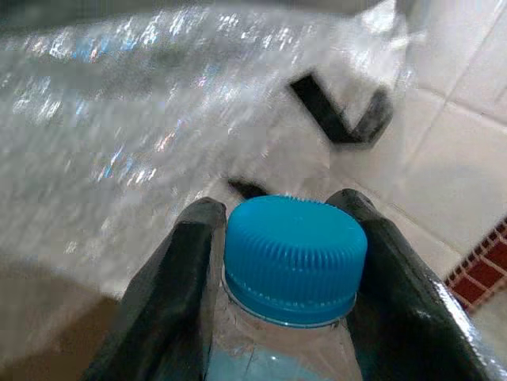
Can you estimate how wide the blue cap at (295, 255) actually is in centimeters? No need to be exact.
3 cm
